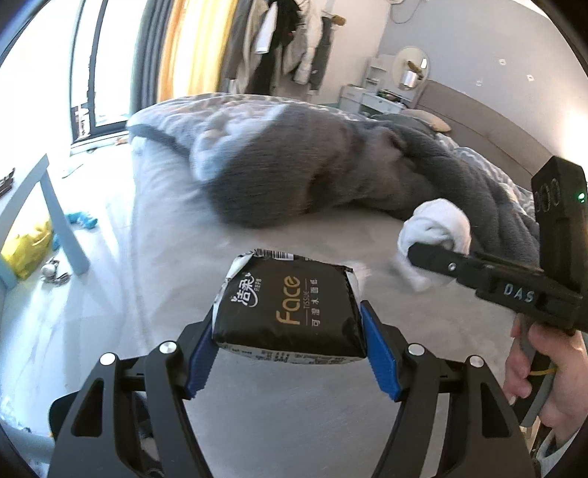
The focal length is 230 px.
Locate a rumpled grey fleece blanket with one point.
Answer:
[323, 173]

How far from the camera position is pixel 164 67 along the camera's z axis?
104.5 cm

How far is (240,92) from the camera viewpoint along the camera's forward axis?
4.399ft

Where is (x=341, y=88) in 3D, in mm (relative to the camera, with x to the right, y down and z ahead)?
(499, -1579, 1984)

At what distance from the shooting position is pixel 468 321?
232mm

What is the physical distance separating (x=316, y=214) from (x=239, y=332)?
0.892ft

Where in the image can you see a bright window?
[44,68]

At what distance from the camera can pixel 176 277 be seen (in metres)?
0.19

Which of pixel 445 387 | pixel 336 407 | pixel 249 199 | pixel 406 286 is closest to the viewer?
pixel 445 387

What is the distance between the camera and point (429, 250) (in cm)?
14.2

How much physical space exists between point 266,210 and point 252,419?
195 millimetres

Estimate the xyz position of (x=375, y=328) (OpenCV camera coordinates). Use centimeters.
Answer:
(3.5, 3.7, 8.7)

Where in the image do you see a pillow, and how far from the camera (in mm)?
(435, 122), 1243 mm

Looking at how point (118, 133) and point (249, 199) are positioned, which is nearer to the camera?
point (249, 199)

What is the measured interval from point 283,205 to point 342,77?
237.5 cm

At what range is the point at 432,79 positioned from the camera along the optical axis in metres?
1.44

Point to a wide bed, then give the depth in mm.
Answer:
[256, 236], 260 mm

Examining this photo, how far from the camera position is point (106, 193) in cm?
87.9

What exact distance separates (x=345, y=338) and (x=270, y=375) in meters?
0.09

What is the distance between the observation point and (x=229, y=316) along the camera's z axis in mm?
92

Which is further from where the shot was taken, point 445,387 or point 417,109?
point 417,109
